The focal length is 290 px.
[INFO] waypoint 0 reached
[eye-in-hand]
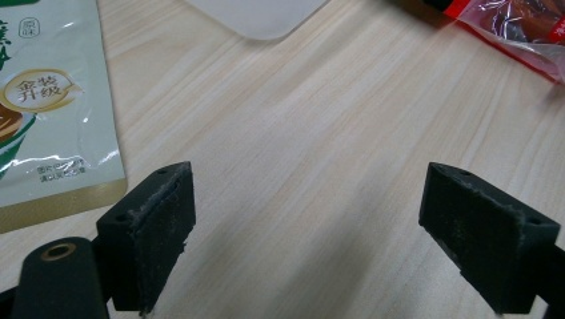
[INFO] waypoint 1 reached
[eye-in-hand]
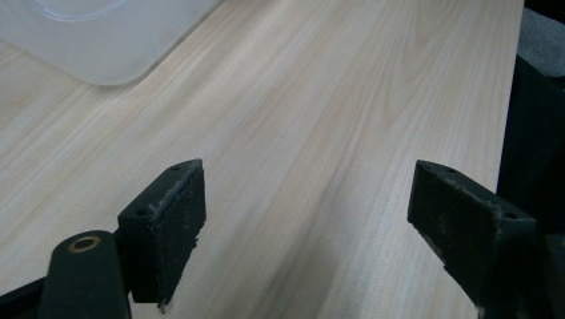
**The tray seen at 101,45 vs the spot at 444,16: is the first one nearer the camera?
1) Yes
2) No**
1) Yes

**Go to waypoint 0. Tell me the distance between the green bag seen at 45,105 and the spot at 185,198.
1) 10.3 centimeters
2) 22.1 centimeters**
1) 10.3 centimeters

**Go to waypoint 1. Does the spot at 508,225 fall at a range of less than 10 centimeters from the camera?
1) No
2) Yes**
2) Yes

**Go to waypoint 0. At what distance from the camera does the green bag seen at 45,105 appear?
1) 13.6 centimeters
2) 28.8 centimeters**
1) 13.6 centimeters

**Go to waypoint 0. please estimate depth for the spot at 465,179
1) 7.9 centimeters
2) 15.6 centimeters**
1) 7.9 centimeters

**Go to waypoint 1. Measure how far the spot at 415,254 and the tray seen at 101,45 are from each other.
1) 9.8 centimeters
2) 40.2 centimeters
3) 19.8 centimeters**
3) 19.8 centimeters

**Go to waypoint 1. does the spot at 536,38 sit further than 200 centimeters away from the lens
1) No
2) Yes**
1) No

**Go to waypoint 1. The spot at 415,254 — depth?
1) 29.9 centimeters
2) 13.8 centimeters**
2) 13.8 centimeters

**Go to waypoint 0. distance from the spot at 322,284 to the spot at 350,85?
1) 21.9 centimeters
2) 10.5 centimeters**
2) 10.5 centimeters

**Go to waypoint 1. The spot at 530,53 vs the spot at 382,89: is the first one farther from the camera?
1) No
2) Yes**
2) Yes

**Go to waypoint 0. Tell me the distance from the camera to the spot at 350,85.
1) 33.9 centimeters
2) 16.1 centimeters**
2) 16.1 centimeters

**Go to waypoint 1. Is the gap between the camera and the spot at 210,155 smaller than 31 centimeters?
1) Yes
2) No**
1) Yes

